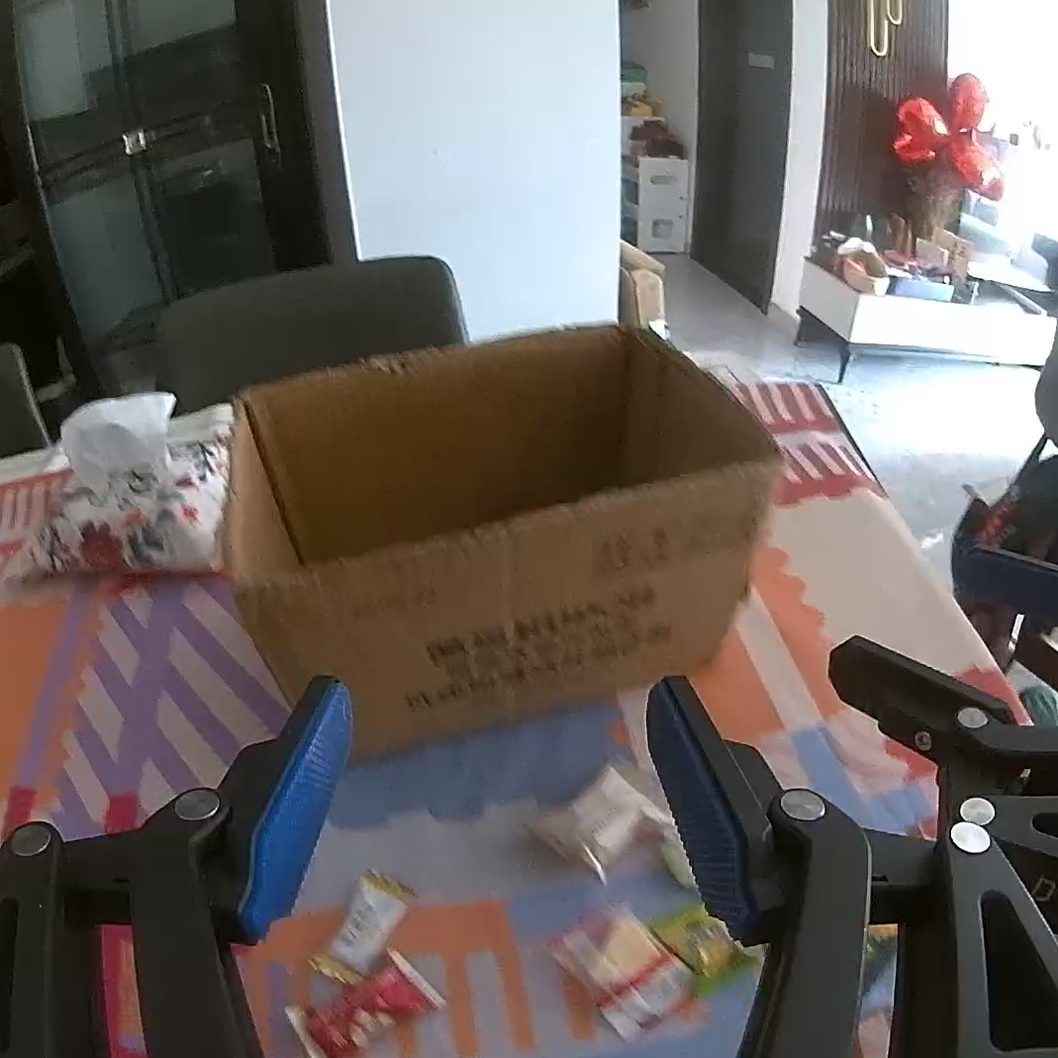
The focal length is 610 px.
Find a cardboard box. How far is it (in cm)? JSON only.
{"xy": [514, 527], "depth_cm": 21.4}
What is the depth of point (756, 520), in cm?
25.2
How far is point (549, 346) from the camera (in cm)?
33.1
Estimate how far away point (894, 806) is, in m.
0.25
